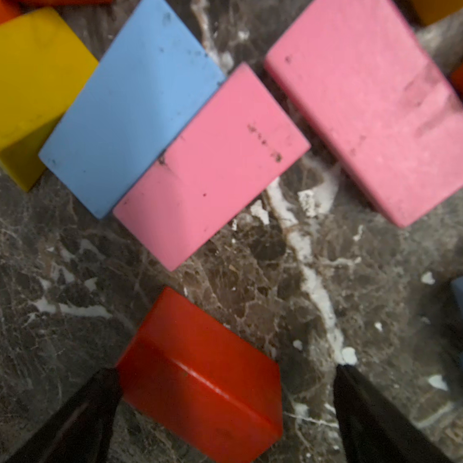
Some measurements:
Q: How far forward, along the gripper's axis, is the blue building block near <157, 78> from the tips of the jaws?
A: 2.3 cm.
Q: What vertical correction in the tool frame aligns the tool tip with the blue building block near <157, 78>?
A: 8.7 cm up.
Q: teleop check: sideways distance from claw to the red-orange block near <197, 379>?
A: 0.8 cm to the left.
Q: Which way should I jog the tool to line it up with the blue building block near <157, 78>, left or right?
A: Left.
